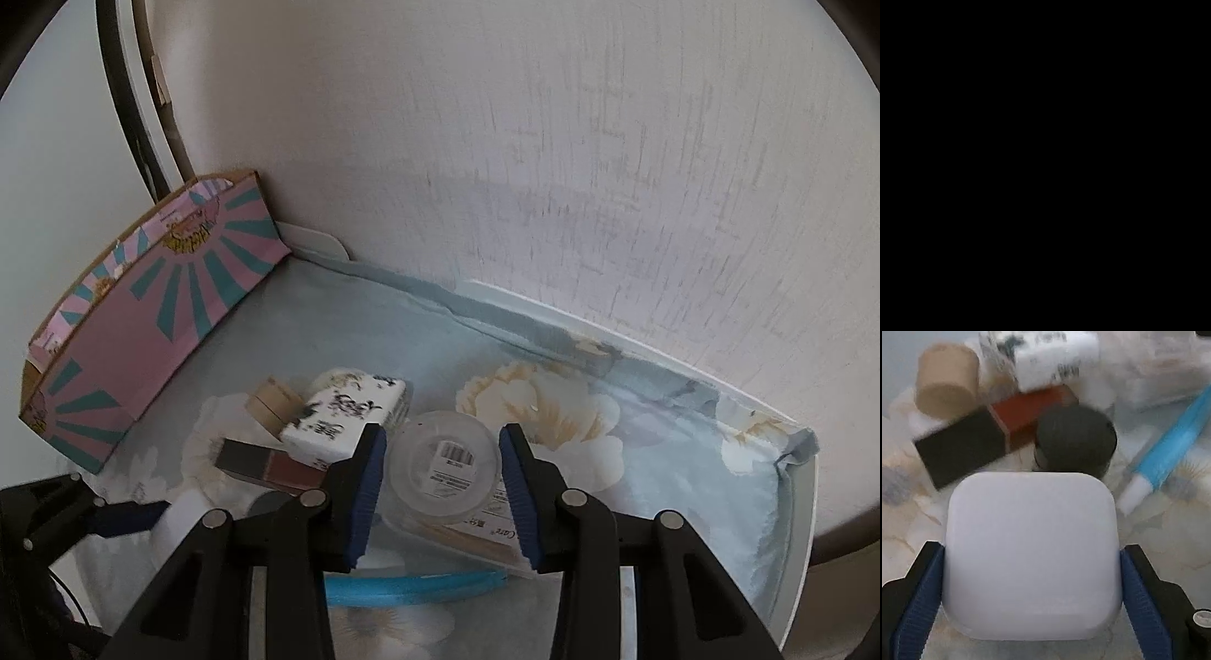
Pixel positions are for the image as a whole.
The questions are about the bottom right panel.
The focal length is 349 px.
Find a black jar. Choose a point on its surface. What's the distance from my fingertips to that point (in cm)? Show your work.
Where the fingertips would meet: pixel (1033, 561), depth ≈ 13.1 cm
Black jar: pixel (1076, 444), depth ≈ 16.3 cm
Forward = object depth − fingertip depth = 16.3 − 13.1 = 3.2 cm
Right of the fingertips ≈ 2.0 cm
Down from the fingertips ≈ -4.7 cm
Total distance = √(forward² + right² + down²) = √(3.2² + 2.0² + (-4.7)²) = 6.0 cm
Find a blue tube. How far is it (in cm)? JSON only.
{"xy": [1175, 441], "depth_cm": 17.6}
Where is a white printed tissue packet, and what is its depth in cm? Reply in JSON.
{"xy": [1038, 353], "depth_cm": 18.1}
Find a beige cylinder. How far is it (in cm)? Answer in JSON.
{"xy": [947, 382], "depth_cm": 18.4}
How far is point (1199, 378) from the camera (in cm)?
20.4
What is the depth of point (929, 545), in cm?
11.3
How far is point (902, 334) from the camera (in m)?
0.226
